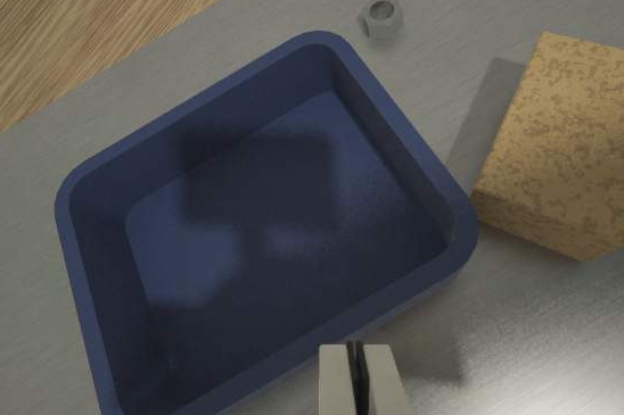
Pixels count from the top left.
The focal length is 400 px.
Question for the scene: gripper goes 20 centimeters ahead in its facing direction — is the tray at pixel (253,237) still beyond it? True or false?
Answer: False.
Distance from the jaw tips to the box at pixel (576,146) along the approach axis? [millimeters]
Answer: 46
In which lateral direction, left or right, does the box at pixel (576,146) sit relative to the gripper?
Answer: right
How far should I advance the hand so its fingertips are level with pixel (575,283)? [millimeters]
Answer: 52
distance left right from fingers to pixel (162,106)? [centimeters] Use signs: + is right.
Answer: -9.6
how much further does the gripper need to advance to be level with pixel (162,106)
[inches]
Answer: 5.6
